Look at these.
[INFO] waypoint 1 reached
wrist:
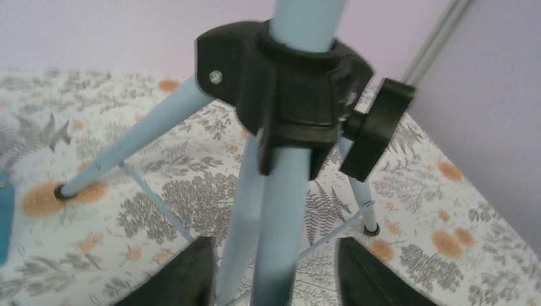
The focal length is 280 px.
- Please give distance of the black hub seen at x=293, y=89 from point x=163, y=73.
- Somewhere around 19.6 in.
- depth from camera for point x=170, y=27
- The depth is 17.9 in.
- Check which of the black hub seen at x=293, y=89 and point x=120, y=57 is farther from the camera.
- Point x=120, y=57 is deeper.
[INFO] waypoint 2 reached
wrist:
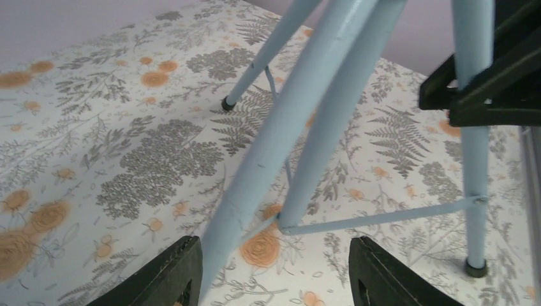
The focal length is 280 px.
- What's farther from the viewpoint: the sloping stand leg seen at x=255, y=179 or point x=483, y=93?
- Point x=483, y=93 is more distant.
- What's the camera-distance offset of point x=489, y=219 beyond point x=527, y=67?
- Point x=489, y=219 sits 8.9 in further back.
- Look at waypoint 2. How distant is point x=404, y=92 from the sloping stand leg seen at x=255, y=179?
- 19.7 in
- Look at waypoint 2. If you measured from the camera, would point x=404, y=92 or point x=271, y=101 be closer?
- Point x=271, y=101 sits closer.
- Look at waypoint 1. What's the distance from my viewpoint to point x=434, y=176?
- Around 19.1 in.
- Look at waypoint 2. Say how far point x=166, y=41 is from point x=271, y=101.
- Somewhere around 9.3 in.
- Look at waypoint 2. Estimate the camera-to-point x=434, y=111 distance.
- Approximately 19.0 in.
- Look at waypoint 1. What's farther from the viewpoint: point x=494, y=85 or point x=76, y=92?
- Point x=494, y=85 sits farther back.
